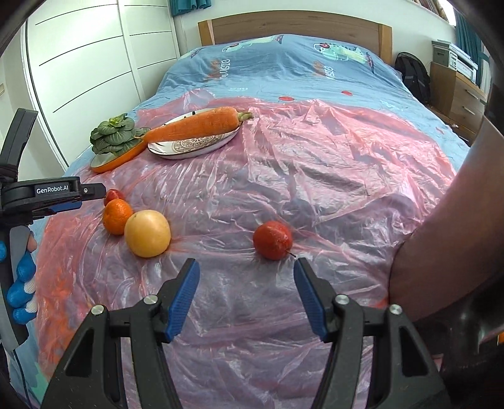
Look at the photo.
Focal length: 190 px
If this photo were mirrored left-to-right, would the yellow fruit located at (147, 233) then appear to the left of the small red fruit located at (273, 239)?
Options: yes | no
Answer:
no
If I tell a helper to swap the yellow fruit located at (147, 233) with the small red fruit located at (273, 239), in which direction would they carry the small red fruit located at (273, 239) across the image, left or right?
Options: left | right
Answer:
left
